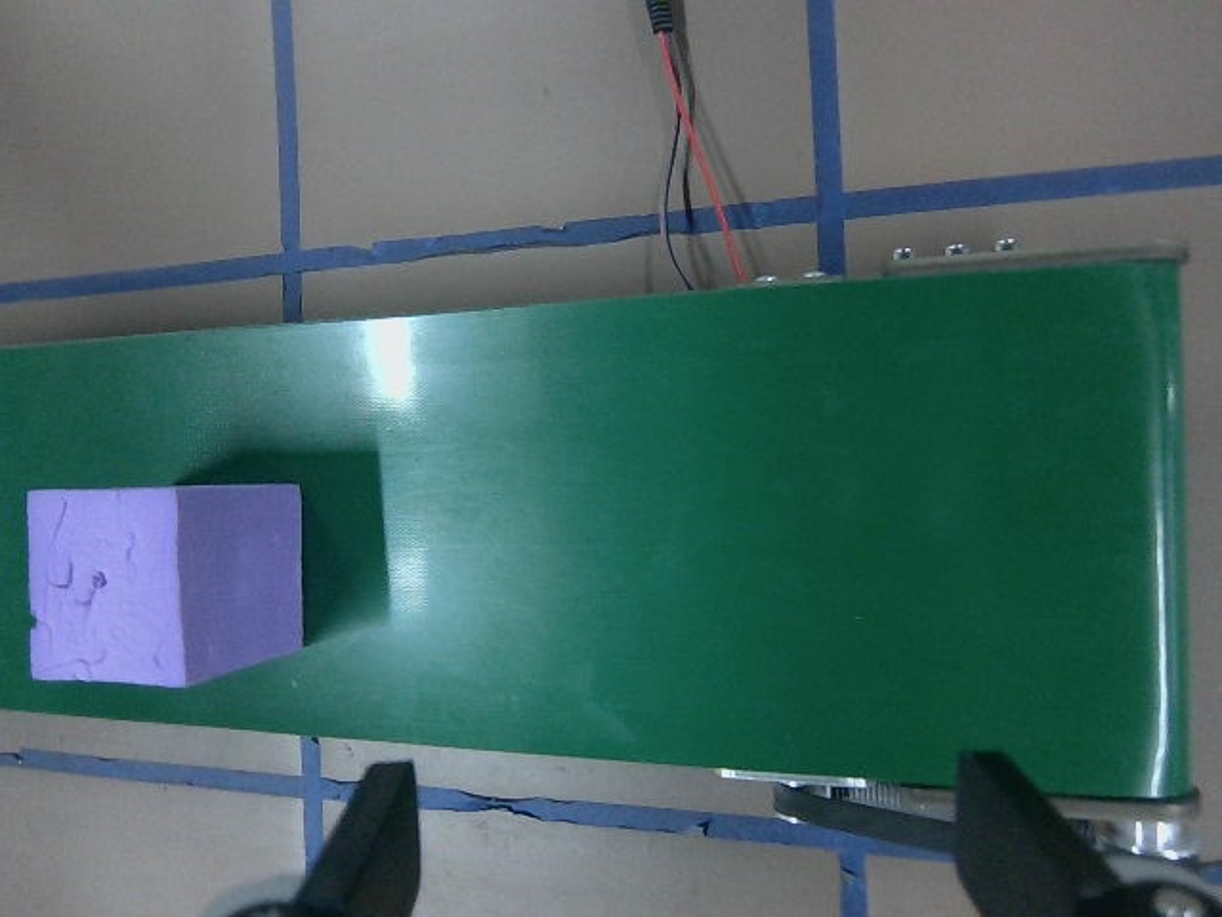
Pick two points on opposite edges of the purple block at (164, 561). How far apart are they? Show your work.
Physical size ≈ 6.3 cm
Edges: (163, 488), (167, 688)
Size in the image = √((167 - 163)² + (688 - 488)²) = 200 px
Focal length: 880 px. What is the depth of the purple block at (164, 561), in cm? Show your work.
Depth = focal length × physical size / size in the image = 880 × 6.3 / 200 = 27.7 cm
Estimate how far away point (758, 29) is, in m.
0.340
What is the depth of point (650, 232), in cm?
35.4
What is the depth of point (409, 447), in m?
0.307
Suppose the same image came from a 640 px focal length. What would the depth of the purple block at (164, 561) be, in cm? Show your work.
Depth = focal length × physical size / size in the image = 640 × 6.3 / 200 = 20.2 cm
